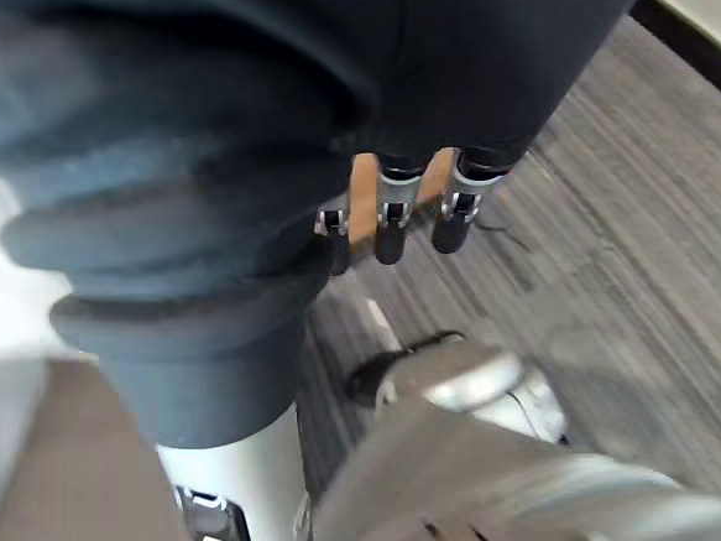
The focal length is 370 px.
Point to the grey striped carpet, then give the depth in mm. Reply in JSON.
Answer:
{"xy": [616, 274], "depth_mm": 533}

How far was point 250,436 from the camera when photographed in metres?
0.07

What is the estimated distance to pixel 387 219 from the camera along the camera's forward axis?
0.17m

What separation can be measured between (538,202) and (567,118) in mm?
149

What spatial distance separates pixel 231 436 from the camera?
0.241 feet

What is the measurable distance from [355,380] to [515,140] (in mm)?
517

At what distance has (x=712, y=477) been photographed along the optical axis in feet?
1.44

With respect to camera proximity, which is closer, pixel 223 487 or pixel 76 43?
pixel 76 43

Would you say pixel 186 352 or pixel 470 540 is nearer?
pixel 186 352

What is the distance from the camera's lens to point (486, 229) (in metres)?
0.59

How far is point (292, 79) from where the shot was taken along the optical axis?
0.05 m

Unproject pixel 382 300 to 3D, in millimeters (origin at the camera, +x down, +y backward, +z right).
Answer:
(48, -600, 36)

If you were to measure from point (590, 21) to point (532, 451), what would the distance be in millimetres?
144

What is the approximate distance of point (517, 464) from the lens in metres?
0.14

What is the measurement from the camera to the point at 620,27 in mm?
631

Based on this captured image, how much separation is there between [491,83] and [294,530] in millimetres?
117

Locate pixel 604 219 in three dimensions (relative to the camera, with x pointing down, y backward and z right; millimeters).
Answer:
(-72, -557, 352)

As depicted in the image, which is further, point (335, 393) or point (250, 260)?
point (335, 393)
